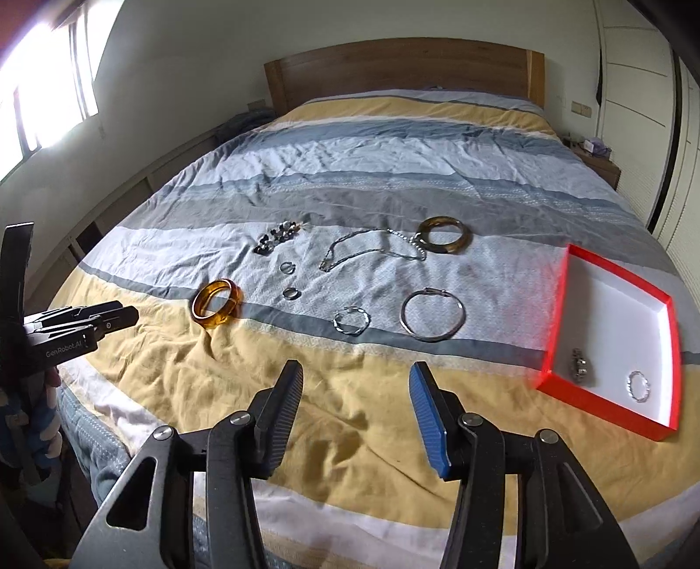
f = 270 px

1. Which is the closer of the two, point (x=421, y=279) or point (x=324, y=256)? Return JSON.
{"result": "point (x=421, y=279)"}
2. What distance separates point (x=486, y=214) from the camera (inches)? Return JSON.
{"result_in": 15.7}
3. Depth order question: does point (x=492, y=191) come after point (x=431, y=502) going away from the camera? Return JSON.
{"result": true}
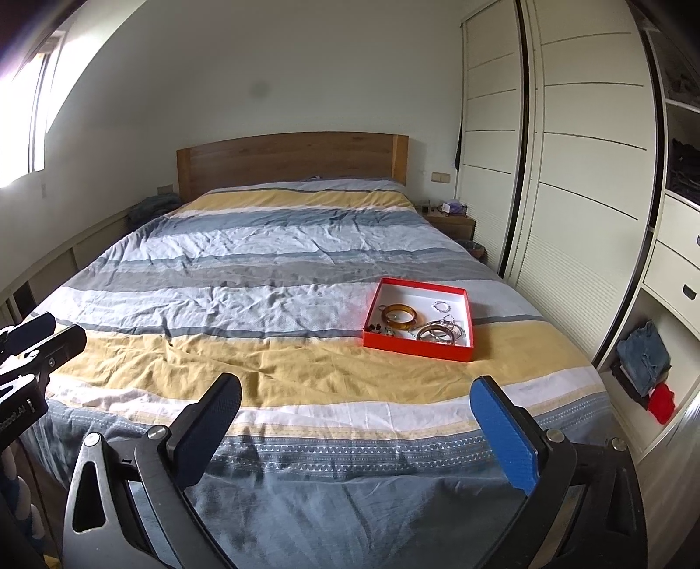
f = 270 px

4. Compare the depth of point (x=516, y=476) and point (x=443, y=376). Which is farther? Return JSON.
{"result": "point (x=443, y=376)"}
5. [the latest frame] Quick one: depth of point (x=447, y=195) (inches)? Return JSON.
{"result_in": 84.7}
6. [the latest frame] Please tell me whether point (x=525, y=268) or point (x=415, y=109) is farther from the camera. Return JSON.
{"result": "point (x=415, y=109)"}
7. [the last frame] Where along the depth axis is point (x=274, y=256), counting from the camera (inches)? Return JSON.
{"result_in": 33.5}
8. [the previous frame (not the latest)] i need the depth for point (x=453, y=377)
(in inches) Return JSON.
{"result_in": 9.1}
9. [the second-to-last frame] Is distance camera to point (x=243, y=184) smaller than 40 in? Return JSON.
{"result": true}
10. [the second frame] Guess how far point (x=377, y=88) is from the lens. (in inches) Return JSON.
{"result_in": 64.2}
